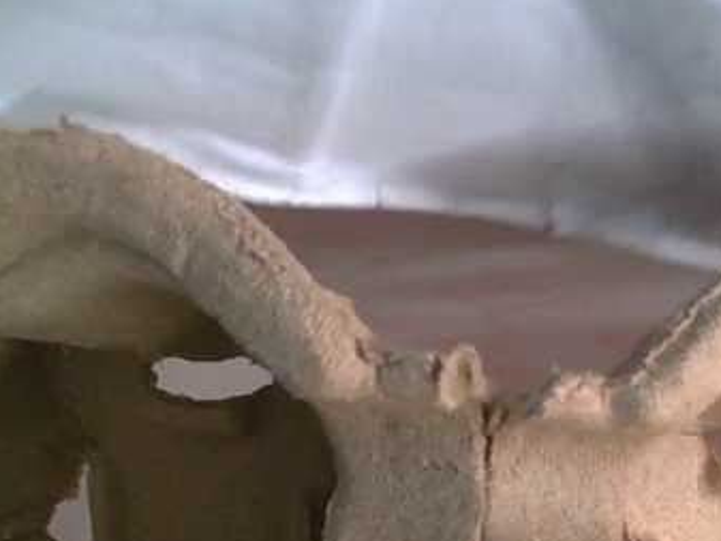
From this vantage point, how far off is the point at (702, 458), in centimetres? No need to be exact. 10 centimetres.
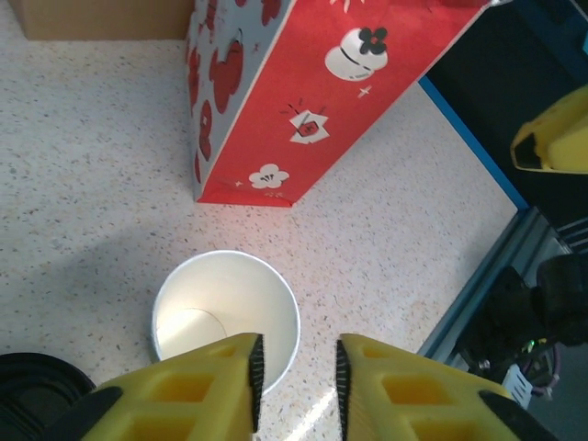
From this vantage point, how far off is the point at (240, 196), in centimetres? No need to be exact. 35 centimetres.
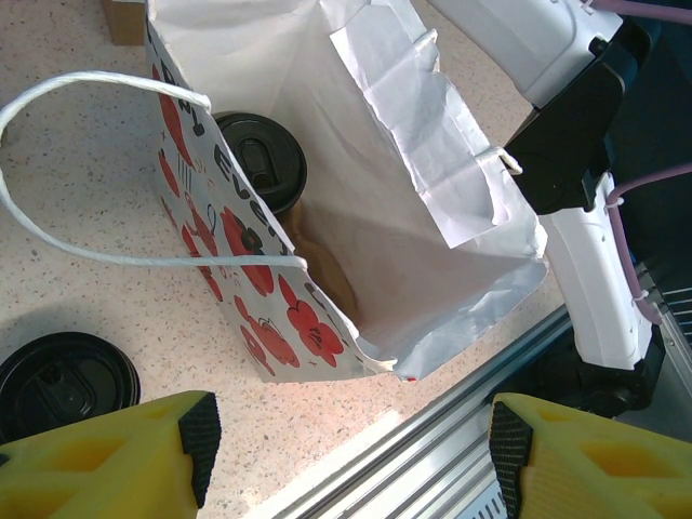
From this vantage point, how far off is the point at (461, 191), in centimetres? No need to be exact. 24 centimetres.
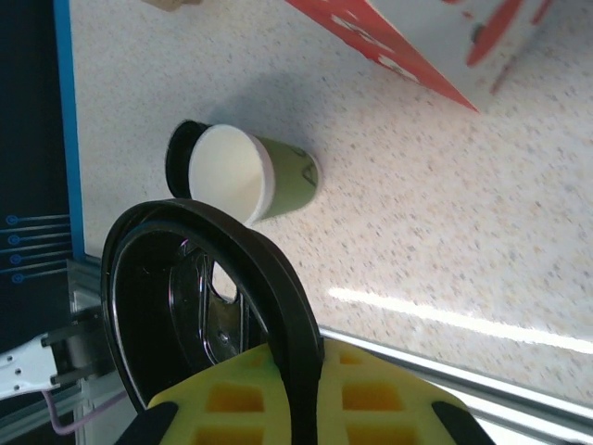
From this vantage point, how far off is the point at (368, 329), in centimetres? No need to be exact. 36 centimetres.
